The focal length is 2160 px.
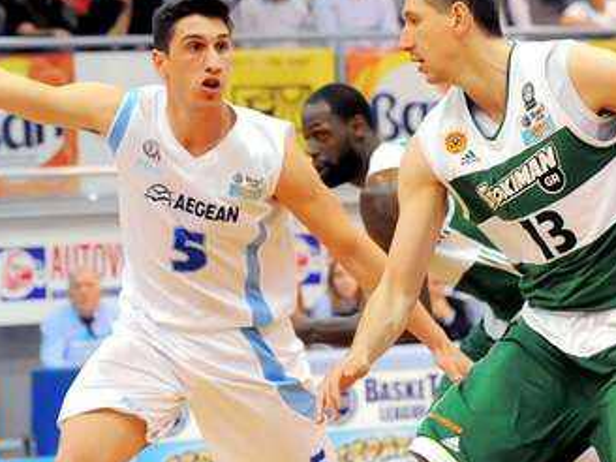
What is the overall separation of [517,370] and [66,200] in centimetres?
903

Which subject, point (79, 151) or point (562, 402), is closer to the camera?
point (562, 402)

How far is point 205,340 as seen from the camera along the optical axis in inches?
269

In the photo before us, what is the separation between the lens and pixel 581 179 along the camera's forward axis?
595 centimetres

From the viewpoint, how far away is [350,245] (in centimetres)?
672

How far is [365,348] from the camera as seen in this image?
5.94 m

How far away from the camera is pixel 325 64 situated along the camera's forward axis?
51.3 ft

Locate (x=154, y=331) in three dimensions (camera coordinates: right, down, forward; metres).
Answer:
(-0.48, 0.32, 6.82)

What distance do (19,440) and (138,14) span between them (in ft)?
11.4

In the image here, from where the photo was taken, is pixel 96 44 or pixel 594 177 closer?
pixel 594 177

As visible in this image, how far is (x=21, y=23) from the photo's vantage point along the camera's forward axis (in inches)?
617

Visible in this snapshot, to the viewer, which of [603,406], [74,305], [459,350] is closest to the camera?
[603,406]

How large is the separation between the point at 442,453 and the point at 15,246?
29.7ft

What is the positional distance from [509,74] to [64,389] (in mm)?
7858

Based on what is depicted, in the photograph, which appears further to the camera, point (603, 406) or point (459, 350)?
point (459, 350)

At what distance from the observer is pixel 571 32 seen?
53.4ft

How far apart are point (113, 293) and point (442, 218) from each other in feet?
28.4

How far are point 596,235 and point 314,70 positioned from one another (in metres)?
9.73

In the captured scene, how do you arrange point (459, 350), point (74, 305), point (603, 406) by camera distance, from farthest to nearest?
point (74, 305) → point (459, 350) → point (603, 406)

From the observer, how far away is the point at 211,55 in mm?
6753

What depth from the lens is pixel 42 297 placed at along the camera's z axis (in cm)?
1471

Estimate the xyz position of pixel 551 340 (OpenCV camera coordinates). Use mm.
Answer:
(688, 311, 6093)

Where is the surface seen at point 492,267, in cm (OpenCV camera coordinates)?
(62, 12, 726)
